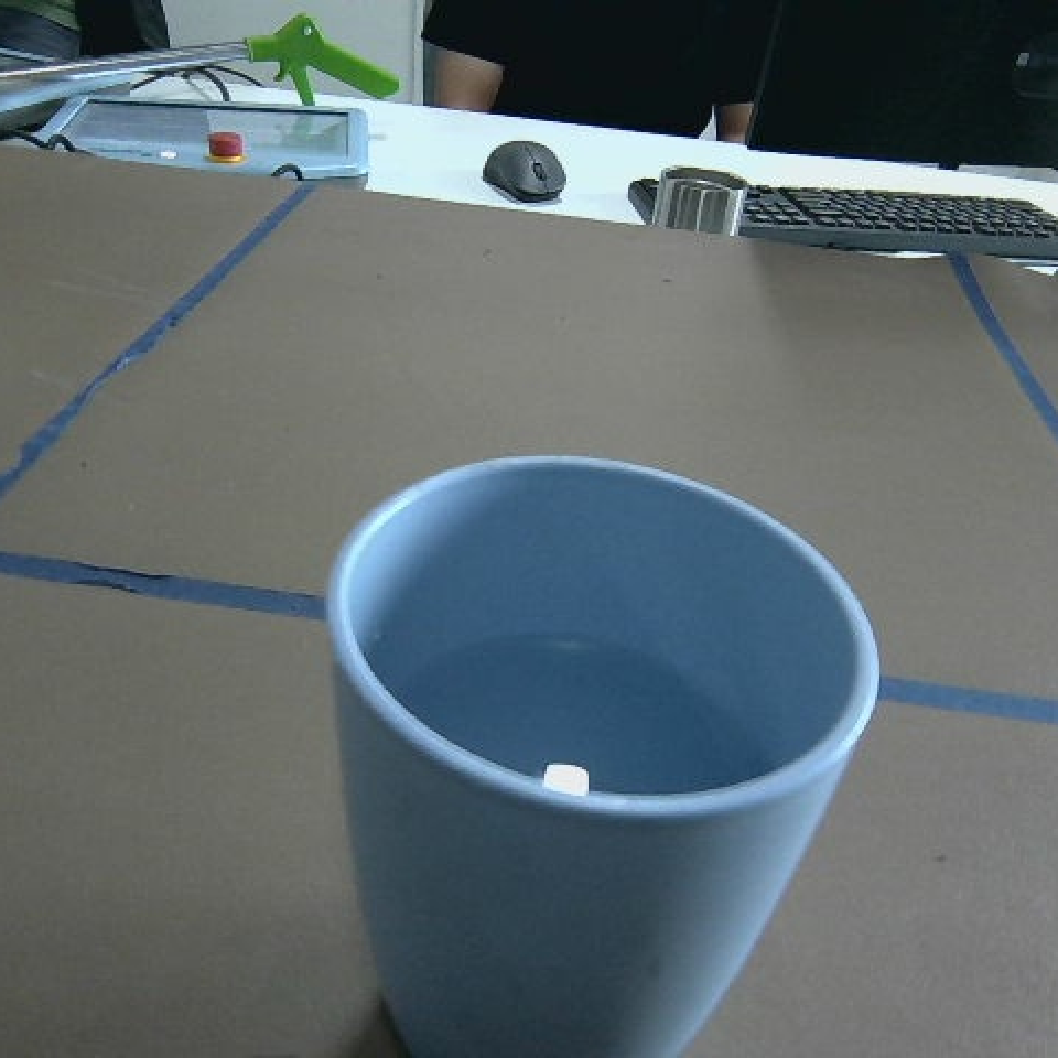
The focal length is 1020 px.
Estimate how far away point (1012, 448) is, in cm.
42.9
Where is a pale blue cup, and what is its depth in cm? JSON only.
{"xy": [598, 618], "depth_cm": 19.2}
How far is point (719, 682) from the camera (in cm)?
18.3
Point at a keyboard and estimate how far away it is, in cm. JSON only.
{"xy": [887, 221], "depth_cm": 97.2}
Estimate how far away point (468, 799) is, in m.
0.12
